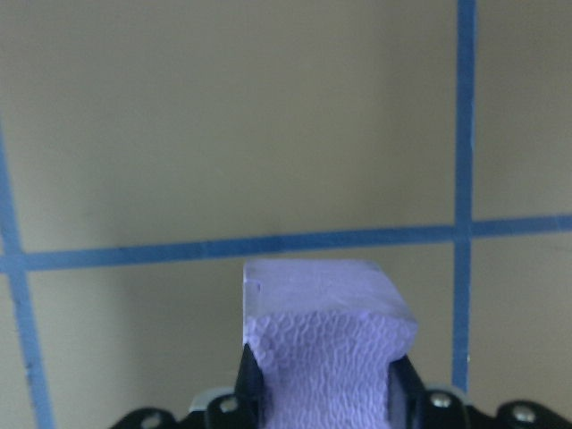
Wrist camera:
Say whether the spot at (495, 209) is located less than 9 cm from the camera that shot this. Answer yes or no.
No
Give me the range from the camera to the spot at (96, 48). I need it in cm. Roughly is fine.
Its depth is about 20 cm.
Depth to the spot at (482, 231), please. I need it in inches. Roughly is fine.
Its depth is about 9 in.
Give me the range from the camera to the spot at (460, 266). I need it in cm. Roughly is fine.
The depth is 23 cm.
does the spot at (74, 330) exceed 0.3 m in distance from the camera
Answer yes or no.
No
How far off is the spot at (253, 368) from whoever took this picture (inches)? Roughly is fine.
5 in from the camera.
